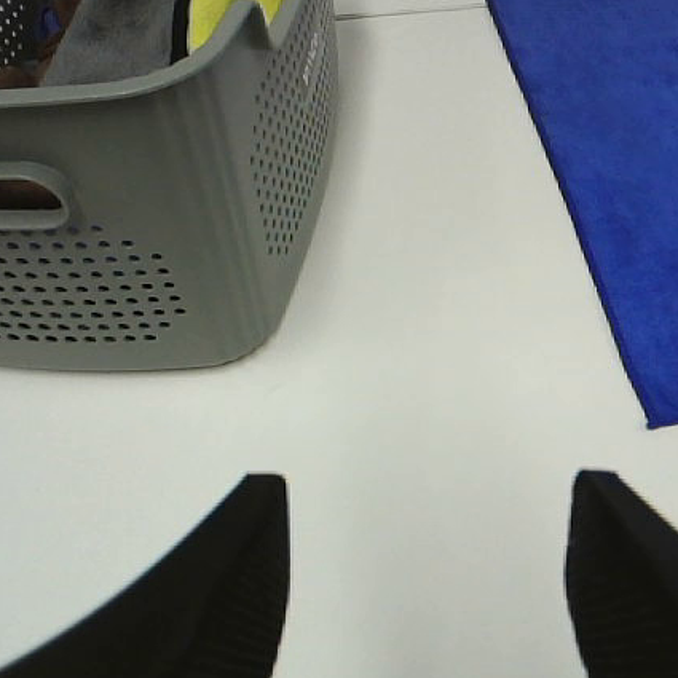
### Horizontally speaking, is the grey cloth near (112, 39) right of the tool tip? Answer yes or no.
No.

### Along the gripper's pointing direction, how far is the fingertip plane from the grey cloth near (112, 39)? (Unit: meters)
Approximately 0.348 meters.

